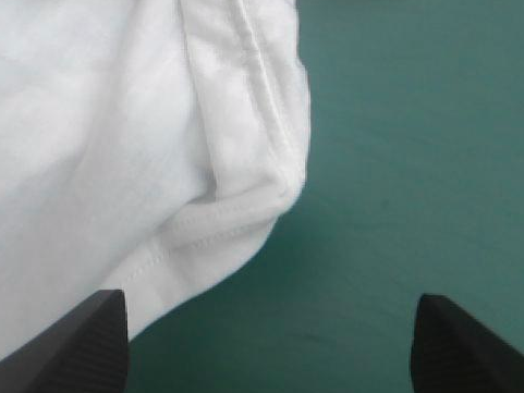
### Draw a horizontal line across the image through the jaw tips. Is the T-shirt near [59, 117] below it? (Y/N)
N

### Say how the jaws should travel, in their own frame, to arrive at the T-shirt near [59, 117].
left by 6.6 centimetres, then up by 3.4 centimetres, then forward by 6.4 centimetres

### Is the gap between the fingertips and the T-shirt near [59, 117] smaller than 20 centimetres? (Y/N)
Y

